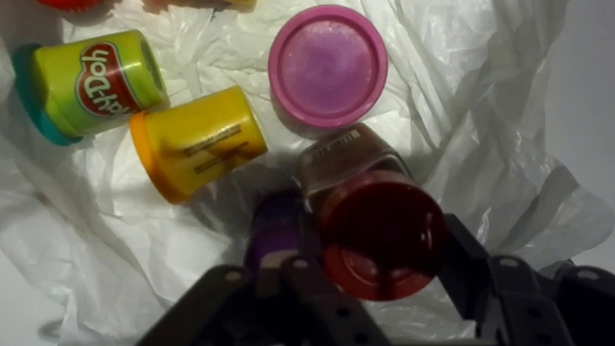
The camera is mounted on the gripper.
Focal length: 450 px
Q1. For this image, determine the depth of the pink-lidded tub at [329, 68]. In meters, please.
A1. about 0.20 meters

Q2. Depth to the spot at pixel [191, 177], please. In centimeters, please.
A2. about 22 centimeters

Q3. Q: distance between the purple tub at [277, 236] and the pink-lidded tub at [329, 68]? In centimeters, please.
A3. about 8 centimeters

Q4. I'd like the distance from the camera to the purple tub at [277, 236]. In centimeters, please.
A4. about 21 centimeters

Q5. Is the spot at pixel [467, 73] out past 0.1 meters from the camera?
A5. yes

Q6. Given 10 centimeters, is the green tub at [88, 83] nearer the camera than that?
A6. no

